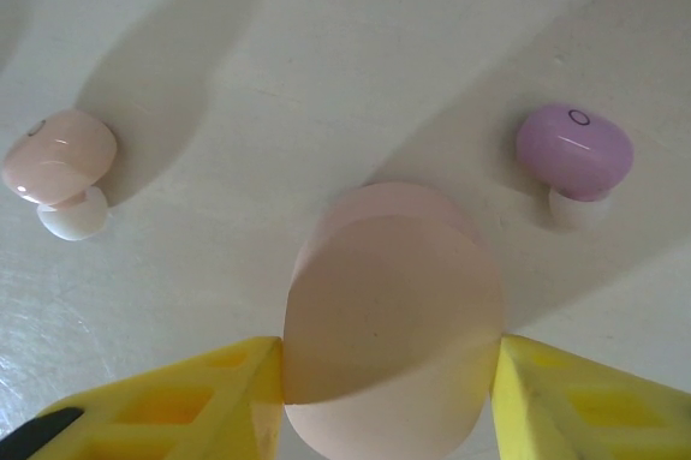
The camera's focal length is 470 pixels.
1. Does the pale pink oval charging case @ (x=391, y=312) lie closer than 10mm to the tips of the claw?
No.
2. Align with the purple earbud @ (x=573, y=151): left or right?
Right.
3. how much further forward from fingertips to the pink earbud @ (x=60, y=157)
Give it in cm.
Roughly 1.2cm.
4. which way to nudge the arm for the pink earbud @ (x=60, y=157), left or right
Left.
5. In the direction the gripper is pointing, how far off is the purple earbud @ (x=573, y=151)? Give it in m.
Around 0.010m forward.
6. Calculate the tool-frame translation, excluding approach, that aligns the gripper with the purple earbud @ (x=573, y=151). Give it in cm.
Move 3.3cm right and 4.1cm up.
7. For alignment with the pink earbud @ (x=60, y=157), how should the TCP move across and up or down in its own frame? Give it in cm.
The gripper should go 6.2cm left and 3.9cm up.
